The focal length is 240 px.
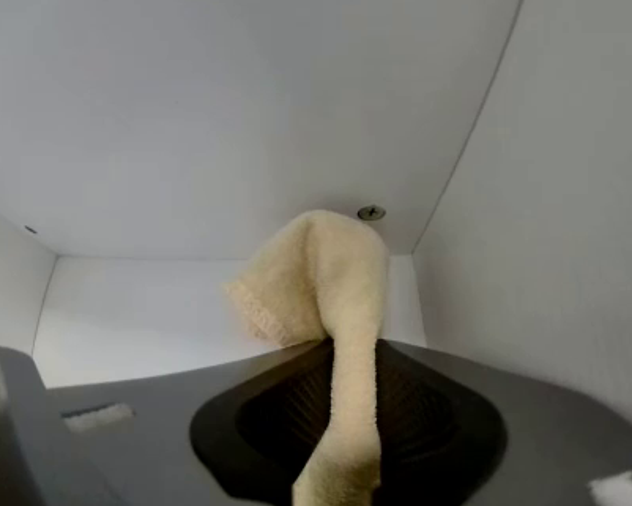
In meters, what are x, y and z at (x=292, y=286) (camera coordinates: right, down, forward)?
(-0.011, 0.015, 0.108)

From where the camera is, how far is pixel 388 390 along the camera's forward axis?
8.7 cm

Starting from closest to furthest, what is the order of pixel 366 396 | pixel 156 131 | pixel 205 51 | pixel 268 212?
pixel 205 51, pixel 156 131, pixel 366 396, pixel 268 212

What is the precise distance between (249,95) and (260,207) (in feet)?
0.191

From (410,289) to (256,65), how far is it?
0.477 feet

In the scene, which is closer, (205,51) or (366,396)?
(205,51)

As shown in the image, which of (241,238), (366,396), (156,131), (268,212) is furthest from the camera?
(241,238)

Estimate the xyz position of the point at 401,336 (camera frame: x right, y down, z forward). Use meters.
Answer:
(0.052, 0.054, 0.141)

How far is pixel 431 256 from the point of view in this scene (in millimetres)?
119

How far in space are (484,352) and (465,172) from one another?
0.069 metres

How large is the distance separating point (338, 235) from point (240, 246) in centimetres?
7.6

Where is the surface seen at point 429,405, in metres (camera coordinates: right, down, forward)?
(0.032, 0.047, 0.061)

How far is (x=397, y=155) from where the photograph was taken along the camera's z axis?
0.257 feet

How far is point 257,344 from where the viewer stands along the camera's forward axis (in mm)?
156

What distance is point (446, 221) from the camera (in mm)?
96

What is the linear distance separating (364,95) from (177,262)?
7.47 inches

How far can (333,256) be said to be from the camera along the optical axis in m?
0.107

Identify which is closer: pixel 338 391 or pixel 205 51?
pixel 205 51

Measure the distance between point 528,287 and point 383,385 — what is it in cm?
6.9

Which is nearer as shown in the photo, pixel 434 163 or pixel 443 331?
pixel 434 163

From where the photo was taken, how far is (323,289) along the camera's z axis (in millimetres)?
106

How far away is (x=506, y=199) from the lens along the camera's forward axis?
54 millimetres

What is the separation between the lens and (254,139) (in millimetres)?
77
